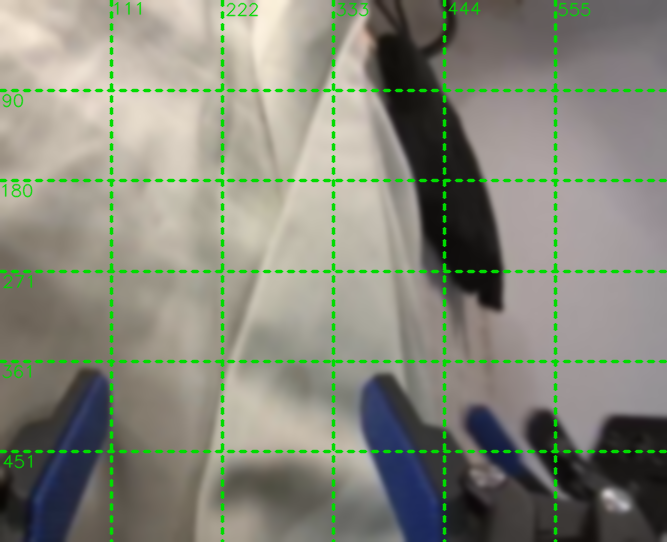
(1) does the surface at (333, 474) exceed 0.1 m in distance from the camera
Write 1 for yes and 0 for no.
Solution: 1
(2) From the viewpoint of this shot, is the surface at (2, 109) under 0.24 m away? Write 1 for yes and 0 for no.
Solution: 1
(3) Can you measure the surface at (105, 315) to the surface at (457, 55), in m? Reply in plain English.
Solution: ~1.591 m
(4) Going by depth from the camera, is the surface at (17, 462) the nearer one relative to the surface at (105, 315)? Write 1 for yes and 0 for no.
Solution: 1
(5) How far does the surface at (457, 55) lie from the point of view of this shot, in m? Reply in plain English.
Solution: Estimated at 1.454 m.
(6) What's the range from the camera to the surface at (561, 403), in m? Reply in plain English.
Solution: Close to 1.065 m.
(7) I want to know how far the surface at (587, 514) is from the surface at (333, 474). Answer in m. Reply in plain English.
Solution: 0.103 m
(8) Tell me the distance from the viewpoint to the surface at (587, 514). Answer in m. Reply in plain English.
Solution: Its depth is about 0.079 m.
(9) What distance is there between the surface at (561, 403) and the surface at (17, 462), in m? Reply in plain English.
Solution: I get 1.215 m.
